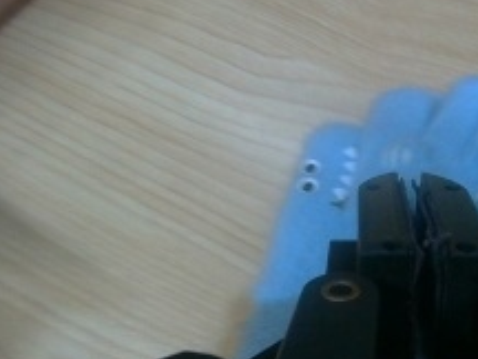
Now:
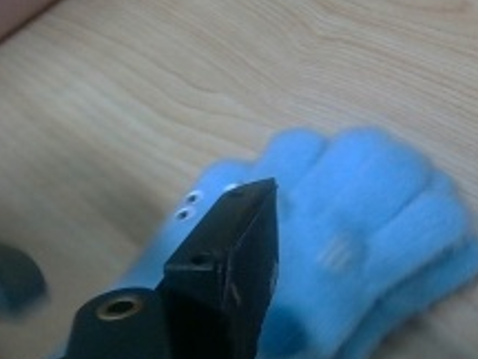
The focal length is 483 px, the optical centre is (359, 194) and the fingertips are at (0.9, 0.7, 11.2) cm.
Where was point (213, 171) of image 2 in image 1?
[319, 139]
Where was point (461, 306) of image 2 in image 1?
out of view
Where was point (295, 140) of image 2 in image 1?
[403, 100]
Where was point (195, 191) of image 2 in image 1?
[309, 161]
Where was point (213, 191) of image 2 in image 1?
[330, 158]
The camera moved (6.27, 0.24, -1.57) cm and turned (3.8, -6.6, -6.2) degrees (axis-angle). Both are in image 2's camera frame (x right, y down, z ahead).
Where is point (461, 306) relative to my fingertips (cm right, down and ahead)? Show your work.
Match in image 1: out of view, so can't triangulate
Depth ~ 14.4 cm
Right of the camera = (x - centre x) * depth / focal length = (461 - 359) * 14.4 / 483 = 3.0 cm
Down from the camera = (y - centre y) * depth / focal length = (306 - 194) * 14.4 / 483 = 3.3 cm
Offset = (right, down, depth) - fingertips = (3.0, 3.3, 14.4) - (0.9, 0.7, 11.2) = (2.1, 2.6, 3.2) cm
Between the fingers? no
